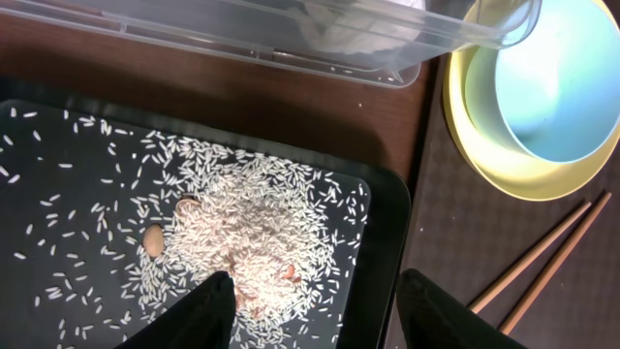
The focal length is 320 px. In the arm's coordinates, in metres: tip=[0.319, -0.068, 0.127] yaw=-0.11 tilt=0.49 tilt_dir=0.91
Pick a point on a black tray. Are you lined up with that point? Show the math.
Black tray: at (369, 299)
Spot straight below the gripper: (261, 214)
Offset right in the image ≈ 0.079 m
Offset up in the image ≈ -0.065 m
Image right, in the arm's axes = (cos(yaw), sin(yaw)) = (cos(-0.11), sin(-0.11)) = (0.994, -0.110)
Image up, in the arm's axes = (-sin(yaw), cos(yaw)) = (0.110, 0.994)
Move = offset right · image right + offset up · image up = 0.079 · (0.994, -0.110) + (-0.065) · (0.110, 0.994) = (0.071, -0.073) m
New position = tip + move = (0.319, -0.068) + (0.071, -0.073) = (0.390, -0.141) m
Length of the move = √(0.071² + (-0.073)²) = 0.102 m
Lined up (within 0.02 m)? 0.102 ≥ 0.02, so no
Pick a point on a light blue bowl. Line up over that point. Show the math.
Light blue bowl: at (543, 83)
Spot straight below the gripper: (261, 214)
Offset right in the image ≈ 0.243 m
Offset up in the image ≈ 0.106 m
Image right, in the arm's axes = (cos(yaw), sin(yaw)) = (cos(-0.11), sin(-0.11)) = (0.994, -0.110)
Image up, in the arm's axes = (-sin(yaw), cos(yaw)) = (0.110, 0.994)
Move = offset right · image right + offset up · image up = 0.243 · (0.994, -0.110) + 0.106 · (0.110, 0.994) = (0.253, 0.079) m
New position = tip + move = (0.319, -0.068) + (0.253, 0.079) = (0.572, 0.011) m
Length of the move = √(0.253² + 0.079²) = 0.265 m
Lined up already (within 0.02 m)? 0.265 ≥ 0.02, so no
